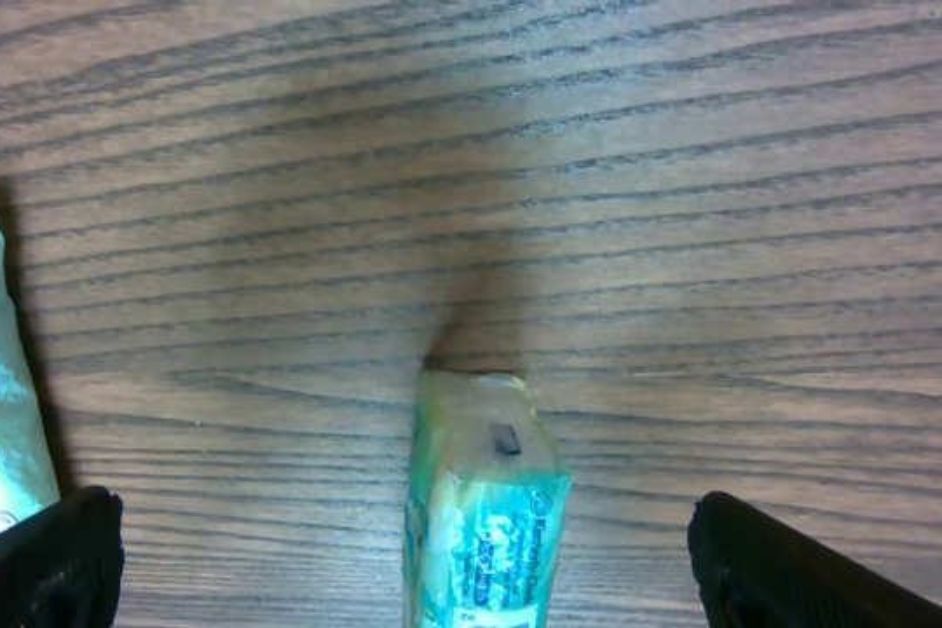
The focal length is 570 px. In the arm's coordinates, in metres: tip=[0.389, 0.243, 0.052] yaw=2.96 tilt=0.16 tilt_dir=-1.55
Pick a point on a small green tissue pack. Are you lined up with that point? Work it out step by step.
Small green tissue pack: pixel (489, 473)
Where the gripper would land: (419, 512)
Error right in the picture ≈ 0.011 m
Error up in the picture ≈ 0.008 m
Picture right, in the arm's axes = (cos(yaw), sin(yaw)) = (cos(2.96), sin(2.96)) = (-0.984, 0.181)
Picture up, in the arm's axes = (-sin(yaw), cos(yaw)) = (-0.181, -0.984)
Move = error right × picture right + error up × picture up = 0.011 × (-0.984, 0.181) + 0.008 × (-0.181, -0.984) = (-0.012, -0.006) m
Target = tip + move = (0.389, 0.243) + (-0.012, -0.006) = (0.377, 0.237) m
Length of the move = √((-0.012)² + (-0.006)²) = 0.013 m
Lined up (within 0.02 m)? 0.013 < 0.02, so yes
